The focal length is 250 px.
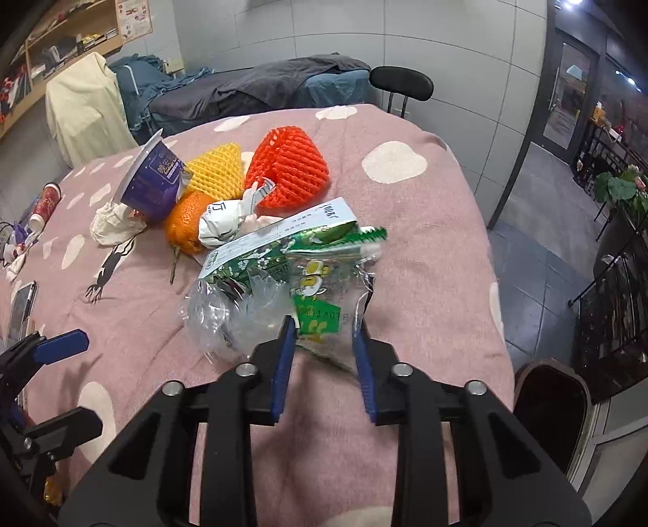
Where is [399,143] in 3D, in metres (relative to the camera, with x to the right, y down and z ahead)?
(0.084, -0.137, 0.255)

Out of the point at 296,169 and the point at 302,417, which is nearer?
the point at 302,417

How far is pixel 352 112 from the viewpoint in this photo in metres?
0.34

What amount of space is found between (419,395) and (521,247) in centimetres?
147.3

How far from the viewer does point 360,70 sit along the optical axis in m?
0.82

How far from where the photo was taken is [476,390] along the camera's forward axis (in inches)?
2.48

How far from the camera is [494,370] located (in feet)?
0.37

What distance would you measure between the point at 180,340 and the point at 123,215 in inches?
6.70

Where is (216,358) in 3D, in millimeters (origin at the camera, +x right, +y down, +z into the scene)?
(-69, 61, 139)

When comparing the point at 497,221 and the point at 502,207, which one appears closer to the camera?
the point at 502,207

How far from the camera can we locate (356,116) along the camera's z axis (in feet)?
1.06

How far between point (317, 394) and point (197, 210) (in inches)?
7.17

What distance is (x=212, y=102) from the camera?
0.74 meters

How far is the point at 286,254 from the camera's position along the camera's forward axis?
0.497ft

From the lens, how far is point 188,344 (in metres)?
0.15

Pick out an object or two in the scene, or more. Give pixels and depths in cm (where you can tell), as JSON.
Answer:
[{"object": "phone", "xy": [22, 304]}, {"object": "black bin", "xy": [551, 410]}, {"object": "black chair", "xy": [401, 83], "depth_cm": 81.9}, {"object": "green label", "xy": [320, 305], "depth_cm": 11.0}, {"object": "red can", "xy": [45, 203]}]

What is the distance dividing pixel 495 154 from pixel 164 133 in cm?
200.4

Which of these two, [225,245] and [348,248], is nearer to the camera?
[348,248]
